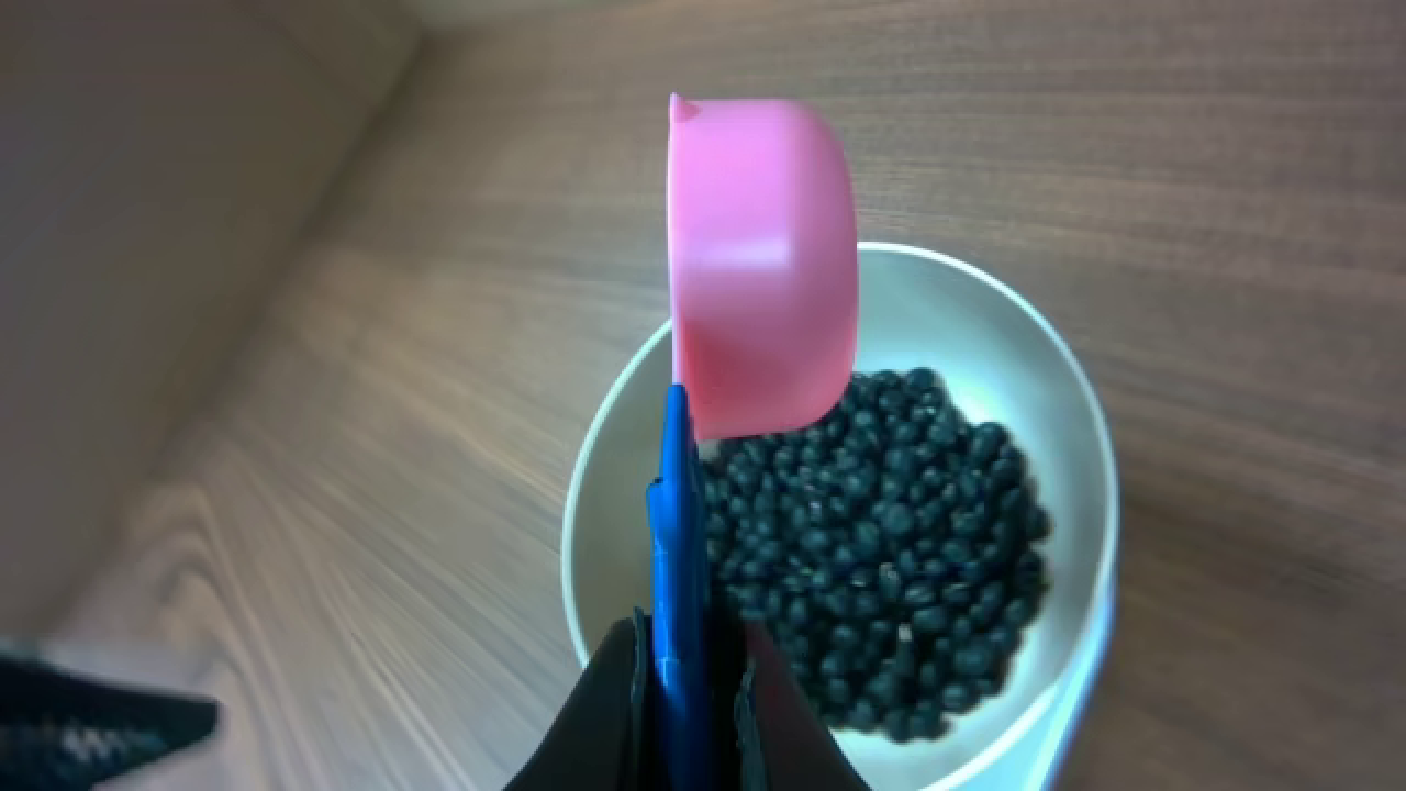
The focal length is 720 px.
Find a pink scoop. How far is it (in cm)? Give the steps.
Position in the image: (763, 255)
Edge pixels: (671, 266), (855, 266)
Size in pixels = 855 - 671 = 184 px
Real size: about 3.3 cm
Depth = focal length * real size / size in pixels = 720 * 3.3 / 184 = 12.9 cm
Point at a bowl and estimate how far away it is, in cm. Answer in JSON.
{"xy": [950, 321], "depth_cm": 22.7}
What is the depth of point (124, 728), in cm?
20.8
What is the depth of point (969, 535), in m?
0.224
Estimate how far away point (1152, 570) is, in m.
0.235
